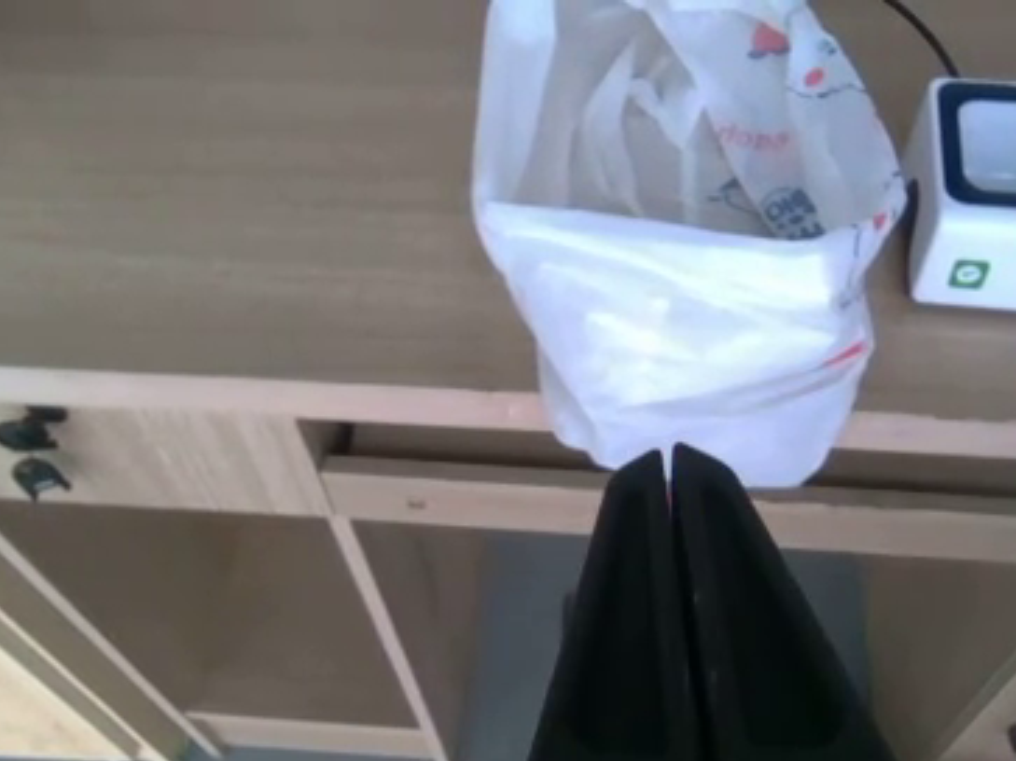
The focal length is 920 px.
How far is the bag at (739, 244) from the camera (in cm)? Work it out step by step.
True size ≈ 16.4 cm
Endpoints: (482, 244), (883, 244)
Size in pixels = 883 − 482 = 401 px
Depth = focal length × true size / size in pixels = 920 × 16.4 / 401 = 37.6 cm
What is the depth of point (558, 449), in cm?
52.7
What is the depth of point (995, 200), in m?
0.432
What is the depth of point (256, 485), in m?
0.540
